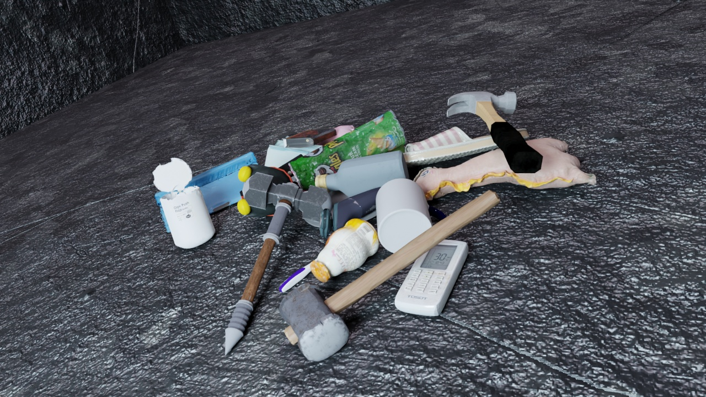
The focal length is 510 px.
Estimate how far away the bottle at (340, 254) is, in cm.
73.8
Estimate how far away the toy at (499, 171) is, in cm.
81.0
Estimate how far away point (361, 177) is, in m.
0.866
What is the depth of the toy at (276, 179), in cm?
95.5
